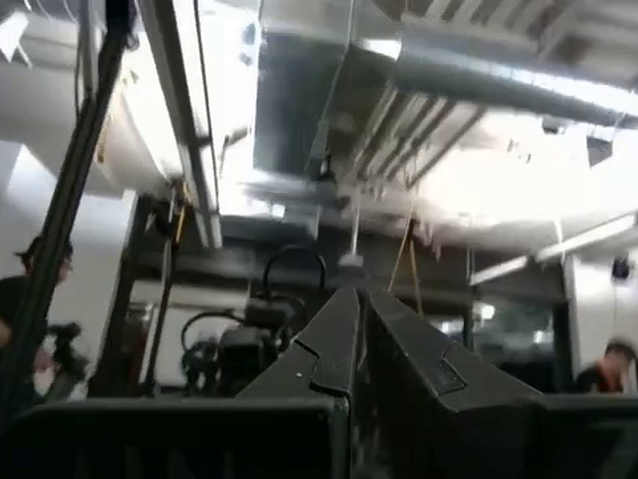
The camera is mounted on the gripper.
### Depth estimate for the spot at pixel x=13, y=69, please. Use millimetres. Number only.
3097

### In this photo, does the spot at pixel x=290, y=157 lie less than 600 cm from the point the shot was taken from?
Yep

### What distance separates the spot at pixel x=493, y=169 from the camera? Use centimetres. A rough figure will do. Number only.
377

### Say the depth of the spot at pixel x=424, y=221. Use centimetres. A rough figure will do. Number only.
476

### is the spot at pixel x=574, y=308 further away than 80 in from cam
Yep

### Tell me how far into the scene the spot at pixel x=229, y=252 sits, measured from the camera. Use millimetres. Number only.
4968

